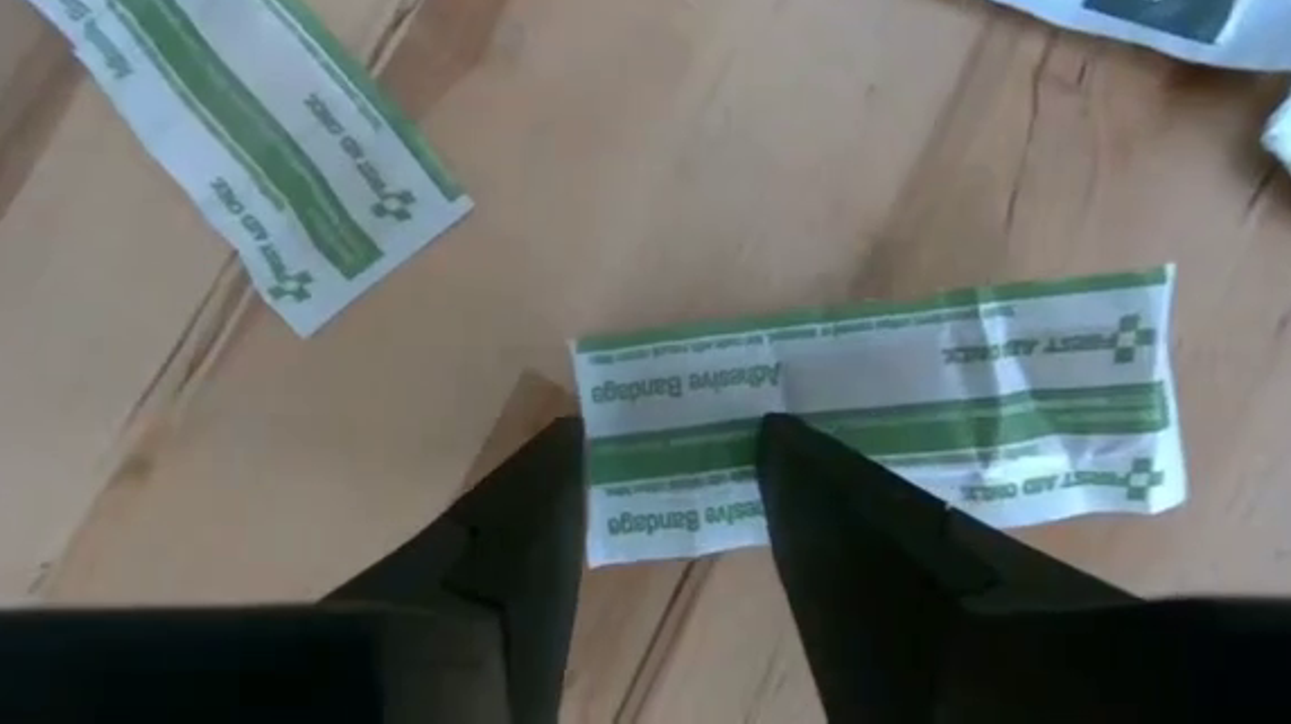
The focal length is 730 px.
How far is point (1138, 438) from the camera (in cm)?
8.5
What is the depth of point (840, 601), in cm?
7.9
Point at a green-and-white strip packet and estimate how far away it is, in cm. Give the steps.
Position in the image: (940, 366)
Edges: (589, 444), (1173, 388)
Span in pixels = √((1173 - 589)² + (444 - 388)²) = 587 px
Real span ≈ 6.8 cm
Distance = focal length × real span / span in pixels = 730 × 6.8 / 587 = 8.5 cm
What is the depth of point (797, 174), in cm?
8.7
